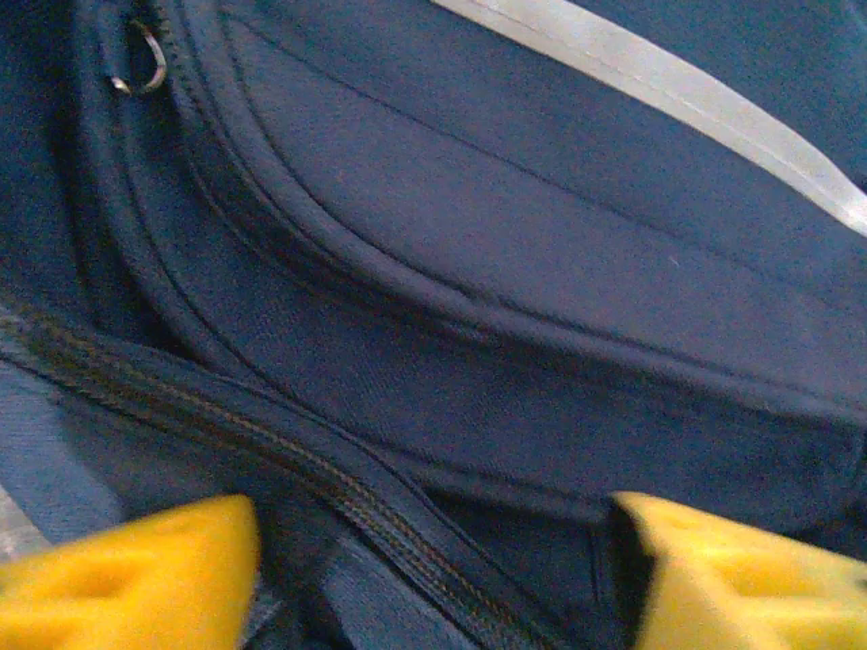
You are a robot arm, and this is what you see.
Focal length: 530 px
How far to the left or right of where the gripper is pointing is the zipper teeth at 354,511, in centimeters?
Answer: About 1.3 cm left.
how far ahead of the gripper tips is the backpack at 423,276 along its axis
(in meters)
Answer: Around 0.020 m to go.
